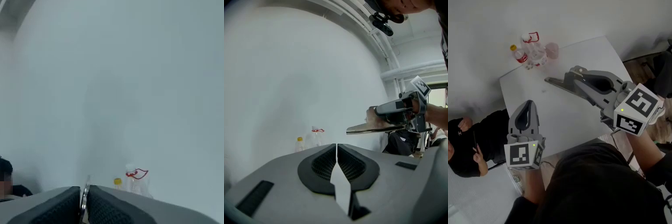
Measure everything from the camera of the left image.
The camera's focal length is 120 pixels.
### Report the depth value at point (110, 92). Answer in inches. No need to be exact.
18 in

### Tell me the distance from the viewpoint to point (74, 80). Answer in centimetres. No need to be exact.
56 cm

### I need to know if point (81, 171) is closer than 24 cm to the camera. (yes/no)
no

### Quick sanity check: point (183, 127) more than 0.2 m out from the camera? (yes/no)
yes

